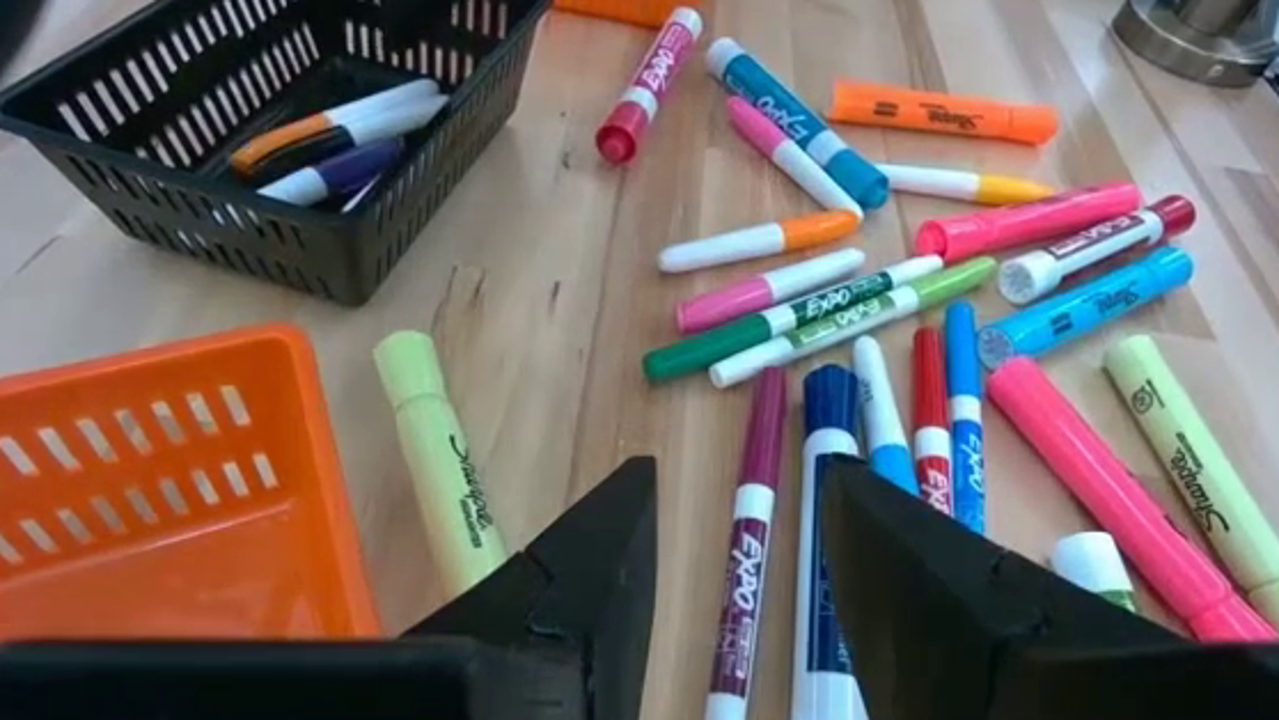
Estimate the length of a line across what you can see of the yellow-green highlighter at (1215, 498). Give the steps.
Physical span: about 1.7 cm
Edges: (1193, 513), (1241, 482)
Span in the image = sqrt((1241 - 1193)^2 + (513 - 482)^2) = 57 px
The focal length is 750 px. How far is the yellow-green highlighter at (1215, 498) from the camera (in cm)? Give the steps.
Distance from the camera = focal length * physical span / span in the image = 750 * 1.7 / 57 = 22.4 cm
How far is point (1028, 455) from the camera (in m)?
0.252
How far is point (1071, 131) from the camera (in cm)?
39.4
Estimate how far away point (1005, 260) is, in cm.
31.3
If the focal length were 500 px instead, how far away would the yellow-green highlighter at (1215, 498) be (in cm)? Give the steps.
Distance from the camera = focal length * physical span / span in the image = 500 * 1.7 / 57 = 14.9 cm
